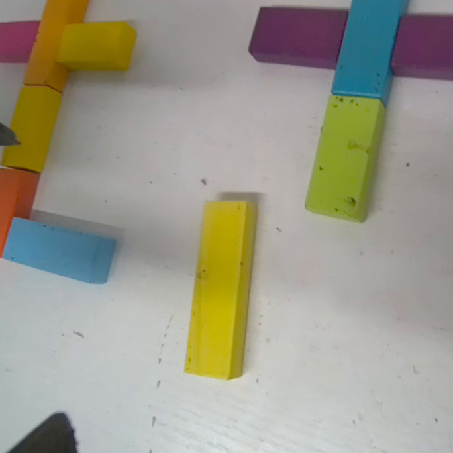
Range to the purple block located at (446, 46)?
It's about 23.1 cm away.

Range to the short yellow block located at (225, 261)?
It's about 25.1 cm away.

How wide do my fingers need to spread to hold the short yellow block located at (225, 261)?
Somewhere near 3.1 cm.

